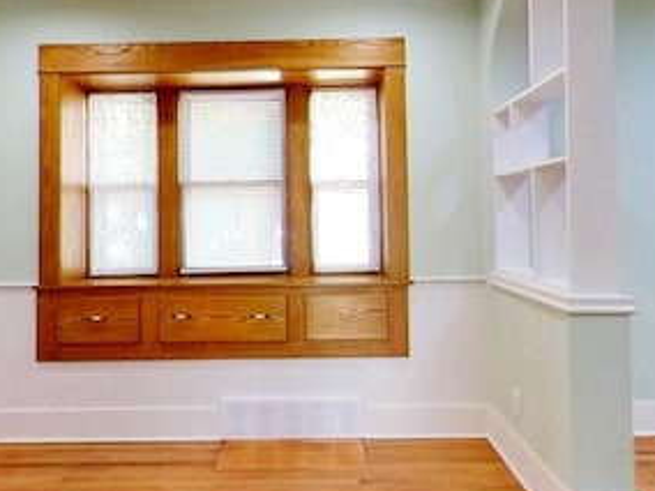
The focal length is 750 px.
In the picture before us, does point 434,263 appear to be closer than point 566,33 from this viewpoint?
No

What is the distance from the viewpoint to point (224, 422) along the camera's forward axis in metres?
4.10

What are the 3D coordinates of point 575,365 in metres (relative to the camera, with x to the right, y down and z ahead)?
(0.89, 0.43, 2.71)

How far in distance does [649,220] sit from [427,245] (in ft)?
3.97

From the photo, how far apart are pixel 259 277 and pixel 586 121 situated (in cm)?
216

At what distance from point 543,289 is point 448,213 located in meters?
1.20

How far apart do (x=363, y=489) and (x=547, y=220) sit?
141 centimetres

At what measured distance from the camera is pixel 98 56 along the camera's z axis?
410 cm

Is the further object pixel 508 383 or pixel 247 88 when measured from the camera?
pixel 247 88

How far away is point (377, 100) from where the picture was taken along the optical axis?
4381 mm

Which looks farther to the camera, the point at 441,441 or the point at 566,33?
the point at 441,441

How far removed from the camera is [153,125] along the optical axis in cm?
445

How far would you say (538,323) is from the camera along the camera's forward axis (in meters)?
3.12

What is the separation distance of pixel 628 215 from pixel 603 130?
157 centimetres

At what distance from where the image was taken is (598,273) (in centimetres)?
274

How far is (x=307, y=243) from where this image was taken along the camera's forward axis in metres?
4.36

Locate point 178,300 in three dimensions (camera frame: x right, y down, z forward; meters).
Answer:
(-0.82, 0.31, 4.16)

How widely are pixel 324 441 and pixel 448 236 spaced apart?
1.30 m

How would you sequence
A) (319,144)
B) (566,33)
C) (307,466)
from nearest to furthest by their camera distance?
(566,33), (307,466), (319,144)

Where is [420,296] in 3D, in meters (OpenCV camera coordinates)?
(0.51, 0.28, 4.15)

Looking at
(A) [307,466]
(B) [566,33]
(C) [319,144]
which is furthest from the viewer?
(C) [319,144]

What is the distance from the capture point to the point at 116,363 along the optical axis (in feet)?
13.6

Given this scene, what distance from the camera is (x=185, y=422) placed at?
4117mm
